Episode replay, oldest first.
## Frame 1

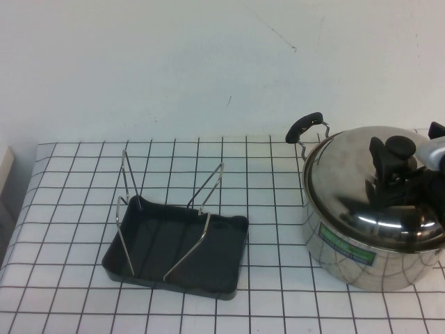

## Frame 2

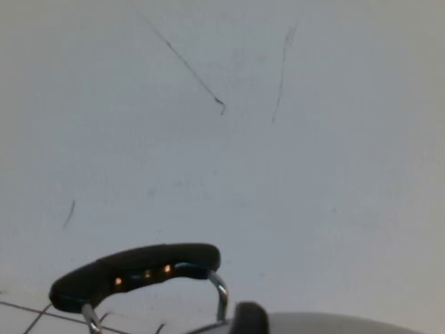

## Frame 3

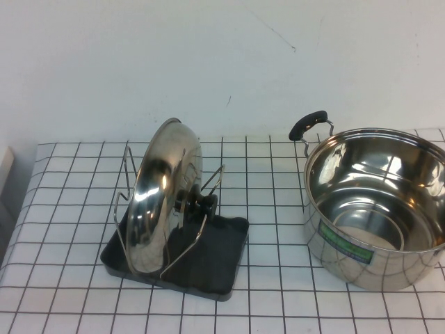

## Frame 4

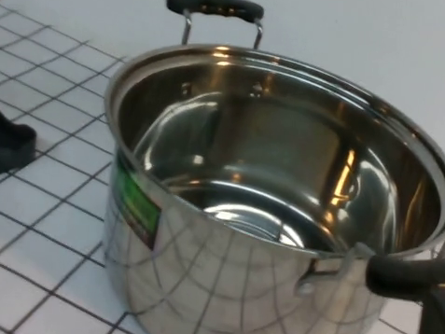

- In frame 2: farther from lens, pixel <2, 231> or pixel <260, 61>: pixel <2, 231>
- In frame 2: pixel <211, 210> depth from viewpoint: 42 centimetres
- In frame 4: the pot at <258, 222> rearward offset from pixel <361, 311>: 15 centimetres
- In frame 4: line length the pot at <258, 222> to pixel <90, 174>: 15 centimetres
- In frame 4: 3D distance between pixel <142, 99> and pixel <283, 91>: 13 centimetres
